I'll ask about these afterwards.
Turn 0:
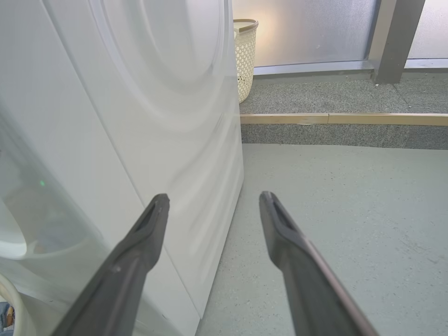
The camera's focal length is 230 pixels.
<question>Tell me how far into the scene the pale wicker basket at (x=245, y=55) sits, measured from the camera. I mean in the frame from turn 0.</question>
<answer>It's about 30 in away.</answer>
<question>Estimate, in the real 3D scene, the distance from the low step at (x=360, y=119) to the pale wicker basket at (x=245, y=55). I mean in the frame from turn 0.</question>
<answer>My estimate is 17 in.</answer>
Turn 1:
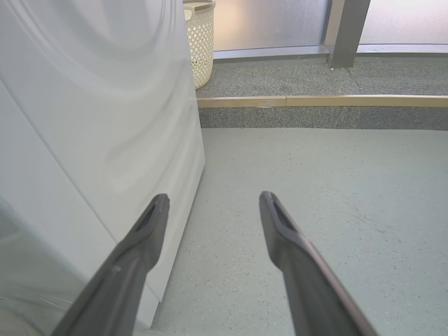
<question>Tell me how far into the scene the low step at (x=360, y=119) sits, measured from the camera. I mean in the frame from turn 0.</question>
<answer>Roughly 30 in.</answer>
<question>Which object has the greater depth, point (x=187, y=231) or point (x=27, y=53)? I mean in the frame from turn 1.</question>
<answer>Point (x=187, y=231).</answer>
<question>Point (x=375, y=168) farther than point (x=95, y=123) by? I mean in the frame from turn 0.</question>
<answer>Depth difference is 23 in.</answer>
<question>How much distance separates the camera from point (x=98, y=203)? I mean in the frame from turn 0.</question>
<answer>It's roughly 7 in from the lens.</answer>
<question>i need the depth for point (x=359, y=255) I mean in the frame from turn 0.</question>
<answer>The depth is 21 in.</answer>
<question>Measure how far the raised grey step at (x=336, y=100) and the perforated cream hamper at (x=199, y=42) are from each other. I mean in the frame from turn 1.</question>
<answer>That's roughly 19 in.</answer>
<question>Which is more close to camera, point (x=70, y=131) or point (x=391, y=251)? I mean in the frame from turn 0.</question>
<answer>Closer: point (x=70, y=131)</answer>
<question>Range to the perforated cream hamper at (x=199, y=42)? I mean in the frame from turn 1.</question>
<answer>Looks like 30 in.</answer>
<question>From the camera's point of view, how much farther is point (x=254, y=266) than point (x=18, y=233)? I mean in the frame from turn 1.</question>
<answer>Something like 13 in.</answer>
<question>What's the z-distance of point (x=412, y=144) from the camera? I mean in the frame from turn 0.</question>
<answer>30 in, roughly.</answer>
